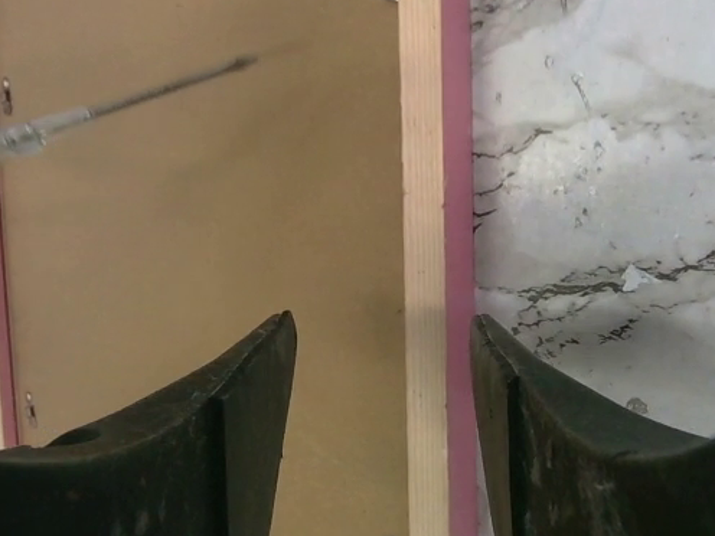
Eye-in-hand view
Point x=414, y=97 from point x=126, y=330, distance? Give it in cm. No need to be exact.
Close to 20 centimeters.

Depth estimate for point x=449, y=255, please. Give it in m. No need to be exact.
Maybe 0.17 meters.

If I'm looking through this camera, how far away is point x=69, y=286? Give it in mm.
Point x=69, y=286 sits about 329 millimeters away.

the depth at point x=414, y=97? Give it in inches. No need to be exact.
Maybe 7 inches.

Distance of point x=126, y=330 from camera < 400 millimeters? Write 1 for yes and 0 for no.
1

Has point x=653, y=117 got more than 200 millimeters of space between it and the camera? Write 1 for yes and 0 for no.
0

